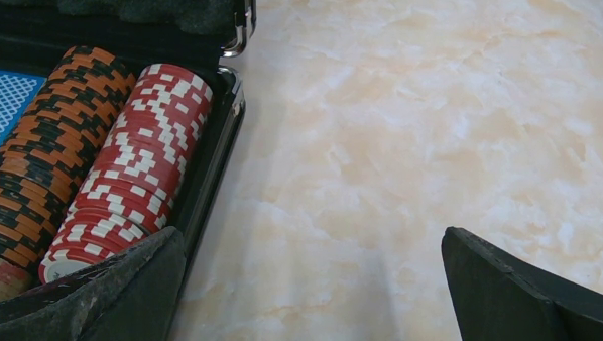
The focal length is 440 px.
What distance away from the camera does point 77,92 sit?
0.211m

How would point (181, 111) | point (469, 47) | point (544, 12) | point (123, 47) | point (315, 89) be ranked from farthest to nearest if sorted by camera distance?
1. point (544, 12)
2. point (469, 47)
3. point (315, 89)
4. point (123, 47)
5. point (181, 111)

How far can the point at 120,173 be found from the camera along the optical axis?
0.186 meters

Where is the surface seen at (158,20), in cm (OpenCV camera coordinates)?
(-7.6, -8.0, 23.9)

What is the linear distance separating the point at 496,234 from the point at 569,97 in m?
0.122

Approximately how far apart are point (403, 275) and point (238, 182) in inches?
3.93

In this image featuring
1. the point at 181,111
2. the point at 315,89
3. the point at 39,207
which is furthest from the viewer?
the point at 315,89

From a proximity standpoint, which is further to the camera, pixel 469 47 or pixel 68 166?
pixel 469 47

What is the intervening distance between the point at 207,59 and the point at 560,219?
208 mm

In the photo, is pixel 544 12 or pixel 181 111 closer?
pixel 181 111

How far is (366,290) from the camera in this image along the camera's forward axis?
8.15 inches

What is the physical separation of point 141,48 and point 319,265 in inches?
5.71

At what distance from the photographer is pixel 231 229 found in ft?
0.735

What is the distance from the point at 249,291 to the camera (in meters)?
0.207

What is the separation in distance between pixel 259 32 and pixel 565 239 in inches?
8.98

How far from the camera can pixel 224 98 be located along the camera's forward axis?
227 mm

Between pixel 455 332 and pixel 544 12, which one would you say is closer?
pixel 455 332

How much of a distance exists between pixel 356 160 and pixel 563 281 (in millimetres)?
159

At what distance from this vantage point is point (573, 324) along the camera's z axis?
0.233ft

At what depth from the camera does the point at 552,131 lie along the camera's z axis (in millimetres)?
260

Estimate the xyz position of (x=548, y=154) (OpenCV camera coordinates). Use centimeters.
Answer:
(14.7, -0.9, 25.0)

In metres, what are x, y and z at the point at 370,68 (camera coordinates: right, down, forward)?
(0.046, -0.067, 0.286)

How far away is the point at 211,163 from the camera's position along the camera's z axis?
209mm
